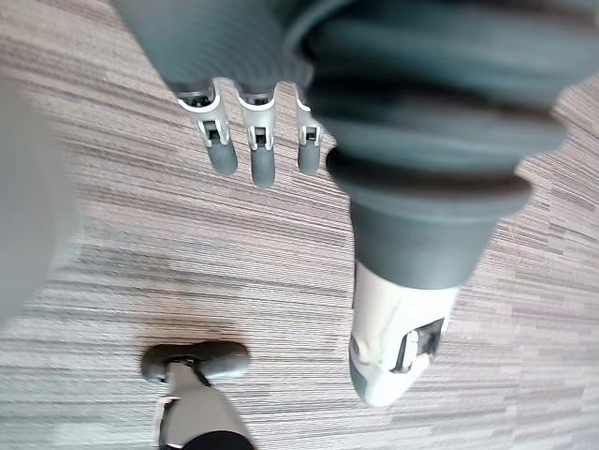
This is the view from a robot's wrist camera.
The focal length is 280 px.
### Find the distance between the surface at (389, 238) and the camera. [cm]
6.7 centimetres

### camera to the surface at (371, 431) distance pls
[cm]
73.1 centimetres

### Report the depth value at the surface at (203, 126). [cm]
13.7 centimetres

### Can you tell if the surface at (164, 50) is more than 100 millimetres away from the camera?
nope

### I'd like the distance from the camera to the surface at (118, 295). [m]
0.509 metres

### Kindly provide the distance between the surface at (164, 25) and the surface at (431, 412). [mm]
1001 millimetres

